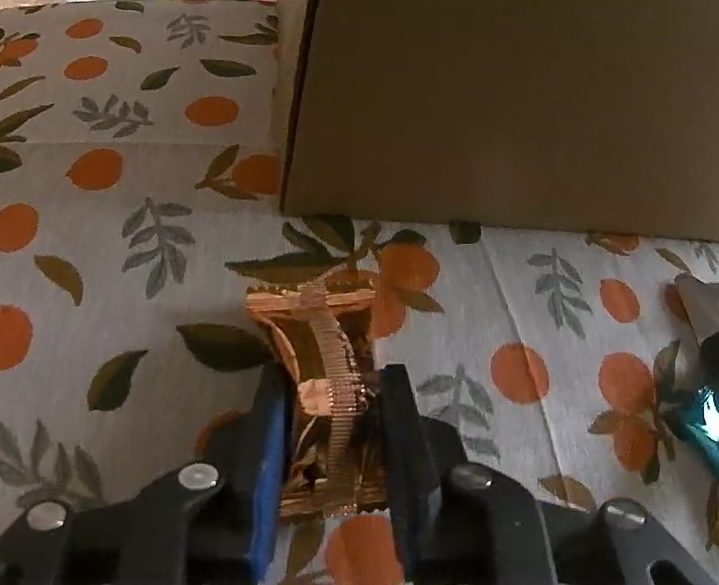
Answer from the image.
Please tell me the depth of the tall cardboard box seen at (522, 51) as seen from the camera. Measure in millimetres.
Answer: 112
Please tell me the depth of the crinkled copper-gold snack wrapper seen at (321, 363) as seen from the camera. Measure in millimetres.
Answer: 111
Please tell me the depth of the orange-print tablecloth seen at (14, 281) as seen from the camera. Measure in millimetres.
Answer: 126
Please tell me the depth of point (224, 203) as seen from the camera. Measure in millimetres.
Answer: 160
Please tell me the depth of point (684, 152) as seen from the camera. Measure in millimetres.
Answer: 151
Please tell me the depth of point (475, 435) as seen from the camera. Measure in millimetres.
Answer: 135
